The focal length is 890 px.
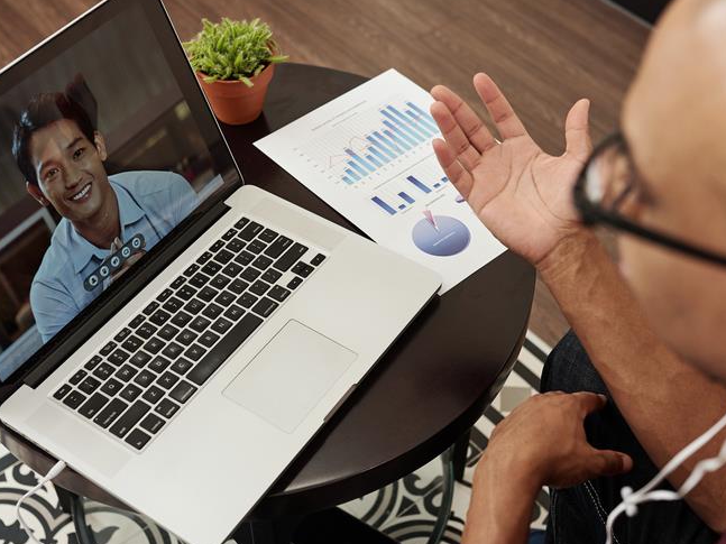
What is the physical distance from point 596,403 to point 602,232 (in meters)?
1.08

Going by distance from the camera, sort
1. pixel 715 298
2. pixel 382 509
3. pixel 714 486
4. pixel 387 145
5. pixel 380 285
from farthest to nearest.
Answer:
pixel 382 509, pixel 387 145, pixel 380 285, pixel 714 486, pixel 715 298

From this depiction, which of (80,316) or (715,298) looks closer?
(715,298)

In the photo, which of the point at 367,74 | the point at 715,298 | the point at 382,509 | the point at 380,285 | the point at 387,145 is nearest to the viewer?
the point at 715,298

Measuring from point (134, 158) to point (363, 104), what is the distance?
1.52ft

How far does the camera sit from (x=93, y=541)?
1.59 m

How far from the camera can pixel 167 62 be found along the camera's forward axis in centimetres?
115

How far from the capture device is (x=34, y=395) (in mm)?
1062

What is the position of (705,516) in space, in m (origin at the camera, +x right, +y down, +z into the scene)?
(0.39, 0.28, 1.00)

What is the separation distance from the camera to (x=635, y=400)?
1.04 metres

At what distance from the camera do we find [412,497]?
167 cm

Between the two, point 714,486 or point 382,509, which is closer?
point 714,486

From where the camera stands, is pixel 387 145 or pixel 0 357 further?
pixel 387 145

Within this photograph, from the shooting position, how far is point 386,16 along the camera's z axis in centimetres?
279

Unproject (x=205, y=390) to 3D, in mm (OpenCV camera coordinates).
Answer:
(-189, 143, 1066)

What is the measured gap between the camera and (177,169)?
119 centimetres

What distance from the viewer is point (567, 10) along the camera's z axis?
285 cm

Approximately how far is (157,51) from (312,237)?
1.03ft

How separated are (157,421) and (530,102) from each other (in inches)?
70.4

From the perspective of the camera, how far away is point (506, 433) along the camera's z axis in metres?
1.03

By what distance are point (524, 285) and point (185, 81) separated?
530 mm

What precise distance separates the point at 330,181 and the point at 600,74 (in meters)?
1.56

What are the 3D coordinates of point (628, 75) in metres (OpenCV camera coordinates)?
(0.79, -0.58, 2.64)
